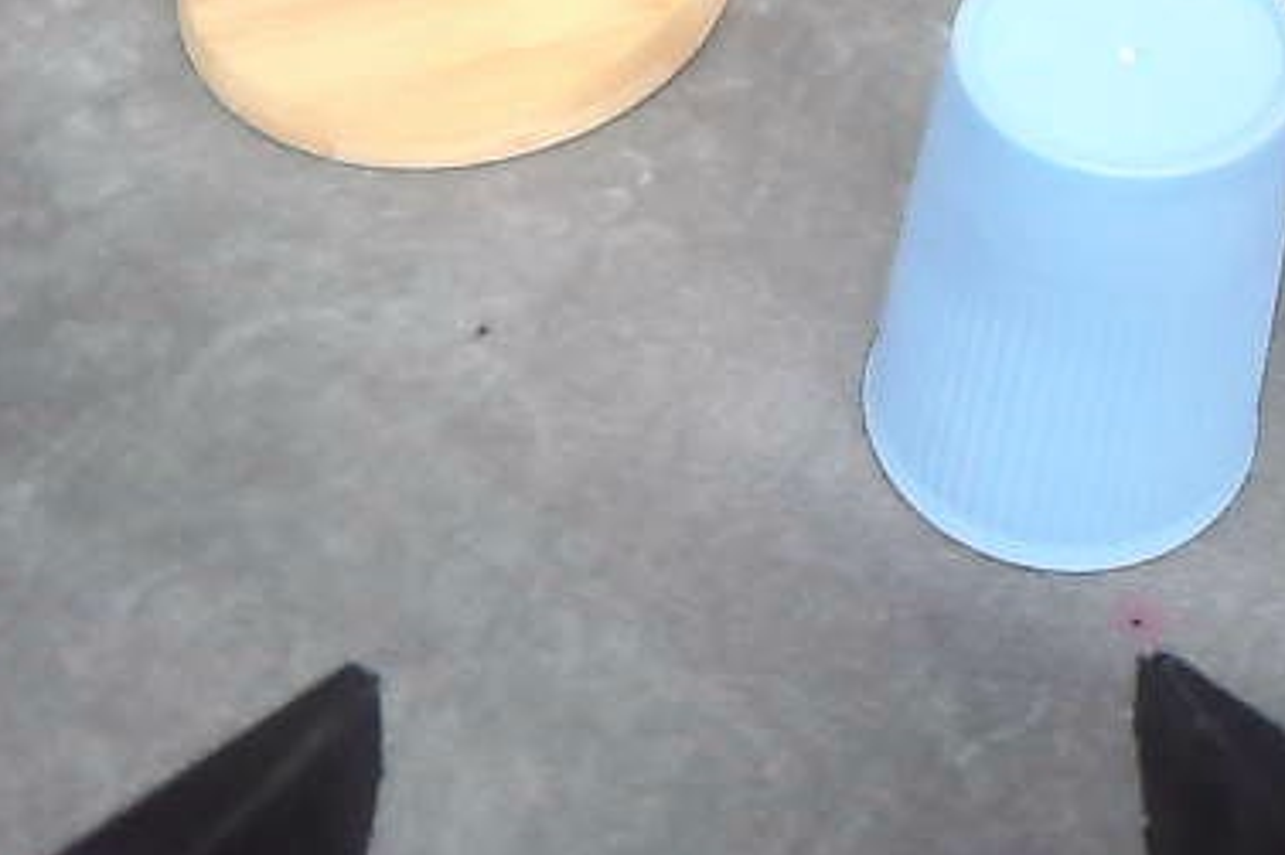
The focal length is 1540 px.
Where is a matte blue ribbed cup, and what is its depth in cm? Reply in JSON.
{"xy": [1061, 383], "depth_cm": 27.4}
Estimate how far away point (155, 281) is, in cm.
36.8
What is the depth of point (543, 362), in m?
0.349
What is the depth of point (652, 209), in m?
0.373
